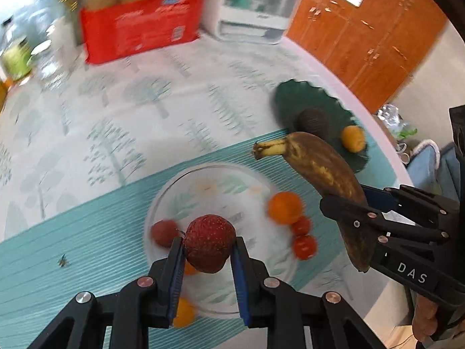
Operator: In the camera image, which way should you not move to go from the orange fruit near (285, 207) toward the dark red strawberry near (210, 236), left or right?
a: left
b: right
Robot: b
Operator: Shifting my gaze from the dark red strawberry near (210, 236) to the banana near (309, 154) in this shot, do my eyes move left or right?
a: left
b: right
Robot: b
